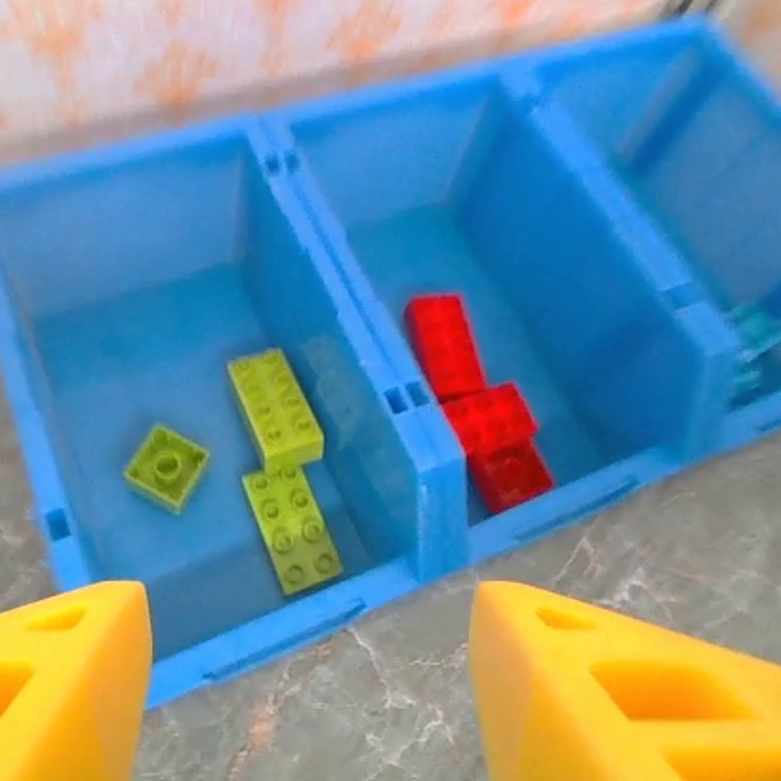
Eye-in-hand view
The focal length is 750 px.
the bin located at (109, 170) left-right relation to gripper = left
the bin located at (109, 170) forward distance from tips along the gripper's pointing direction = 28.8 centimeters
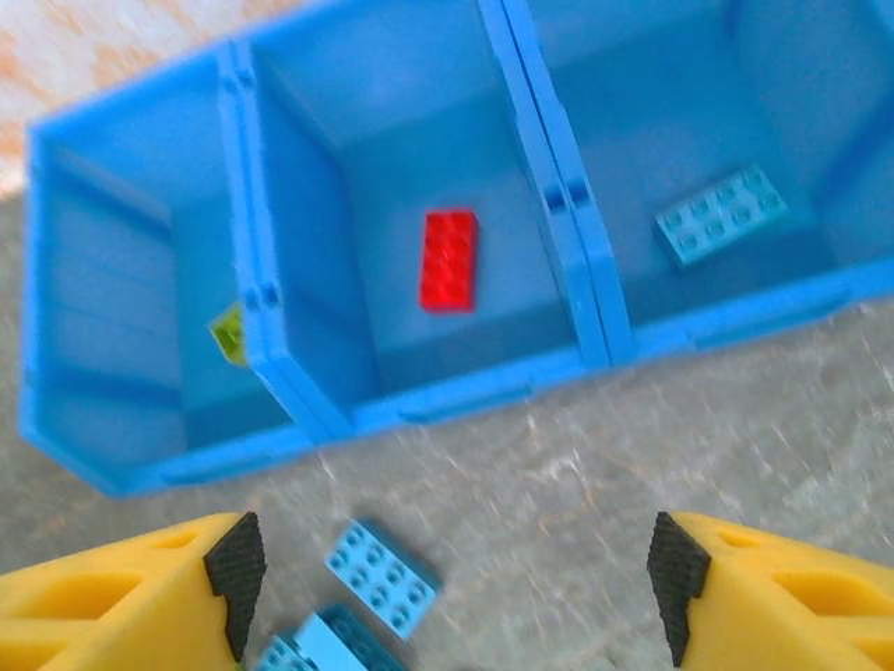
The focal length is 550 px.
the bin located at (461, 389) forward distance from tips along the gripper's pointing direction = 17.8 centimeters
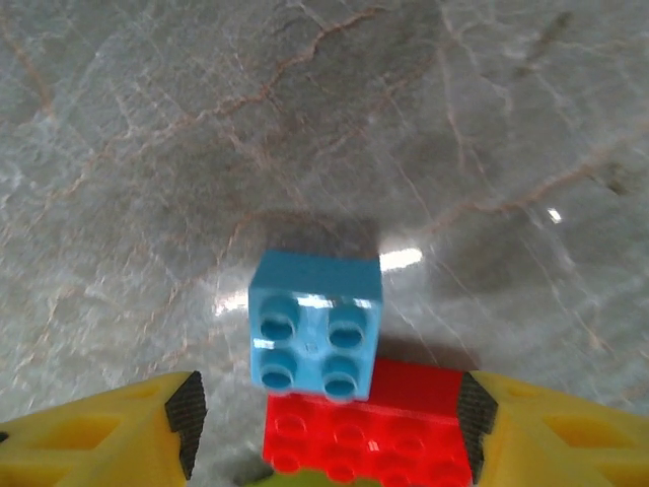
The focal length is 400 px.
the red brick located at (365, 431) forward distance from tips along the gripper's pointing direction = 0.7 centimeters
